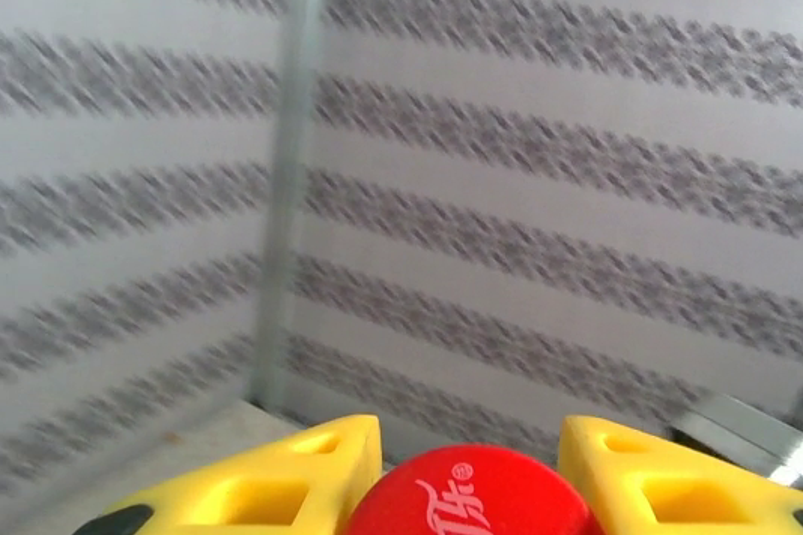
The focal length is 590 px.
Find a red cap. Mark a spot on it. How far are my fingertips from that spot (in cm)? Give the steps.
Where the fingertips would meet: pixel (470, 446), depth ≈ 9.4 cm
Red cap: pixel (463, 514), depth ≈ 6.3 cm
Forward = object depth - fingertip depth = 6.3 - 9.4 = -3.1 cm
Right of the fingertips ≈ -0.1 cm
Down from the fingertips ≈ -0.4 cm
Distance = sqrt(forward^2 + right^2 + down^2) = sqrt((-3.1)^2 + (-0.1)^2 + (-0.4)^2) = 3.1 cm
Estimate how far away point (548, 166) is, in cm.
72.5
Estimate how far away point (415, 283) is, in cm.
82.7
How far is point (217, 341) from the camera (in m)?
0.854
